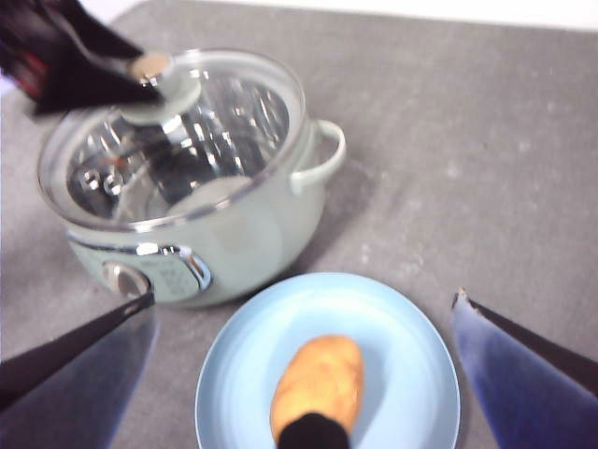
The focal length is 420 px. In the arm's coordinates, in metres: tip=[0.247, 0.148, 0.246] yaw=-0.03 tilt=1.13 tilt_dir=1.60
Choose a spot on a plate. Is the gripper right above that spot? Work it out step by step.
Plate: pixel (401, 355)
Spot straight below the gripper: below the picture
Offset right in the picture ≈ 0.056 m
Offset up in the picture ≈ 0.088 m
Picture right, in the arm's axes = (cos(yaw), sin(yaw)) = (cos(-0.03), sin(-0.03)) = (1.000, -0.030)
Picture up, in the arm's axes = (-sin(yaw), cos(yaw)) = (0.030, 1.000)
Move = offset right × picture right + offset up × picture up = 0.056 × (1.000, -0.030) + 0.088 × (0.030, 1.000) = (0.059, 0.086) m
Goal = tip + move = (0.247, 0.148) + (0.059, 0.086) = (0.306, 0.234) m
Length of the move = √(0.059² + 0.086²) = 0.104 m
Lined up (within 0.02 m)? 0.104 ≥ 0.02, so no
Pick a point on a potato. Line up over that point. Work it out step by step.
Potato: pixel (318, 383)
Spot straight below the gripper: below the picture
Offset right in the picture ≈ -0.009 m
Offset up in the picture ≈ 0.045 m
Picture right, in the arm's axes = (cos(yaw), sin(yaw)) = (cos(-0.03), sin(-0.03)) = (1.000, -0.030)
Picture up, in the arm's axes = (-sin(yaw), cos(yaw)) = (0.030, 1.000)
Move = offset right × picture right + offset up × picture up = -0.009 × (1.000, -0.030) + 0.045 × (0.030, 1.000) = (-0.008, 0.045) m
Goal = tip + move = (0.247, 0.148) + (-0.008, 0.045) = (0.239, 0.193) m
Length of the move = √((-0.008)² + 0.045²) = 0.046 m
Lined up before moving (within 0.02 m)? 0.046 ≥ 0.02, so no
